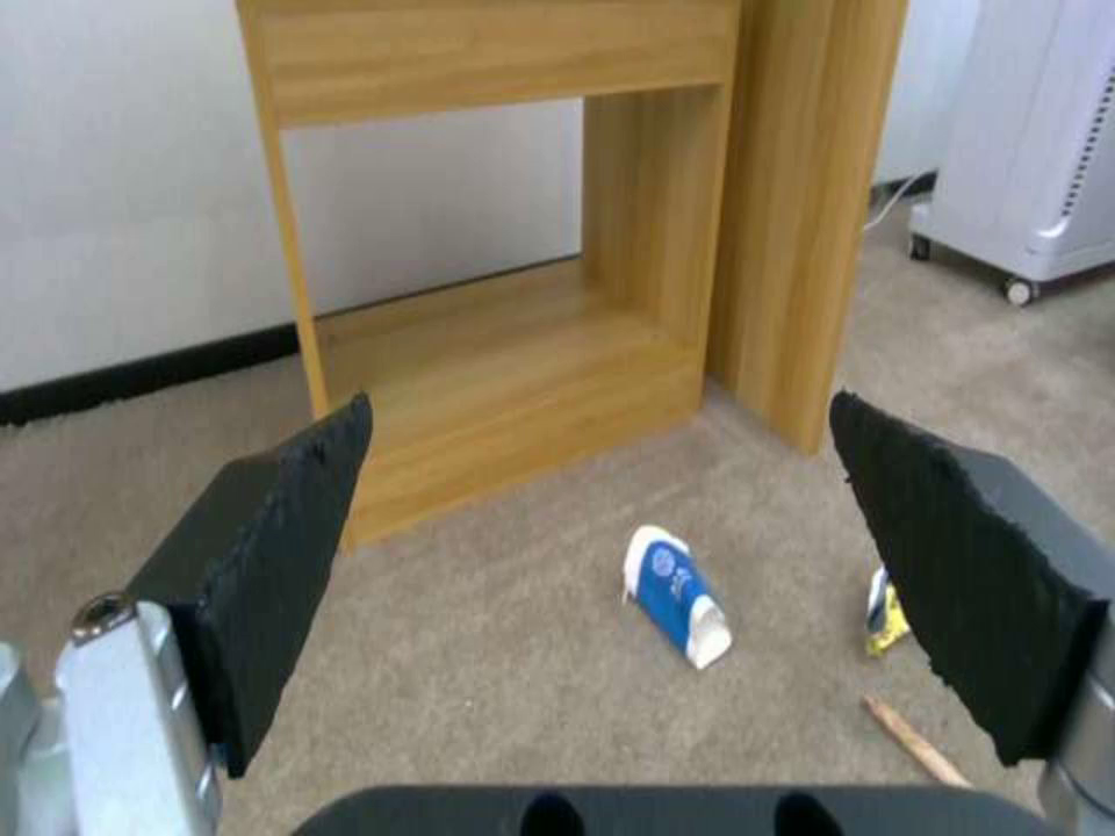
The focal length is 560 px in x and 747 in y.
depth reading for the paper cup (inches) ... 23
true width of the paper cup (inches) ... 3
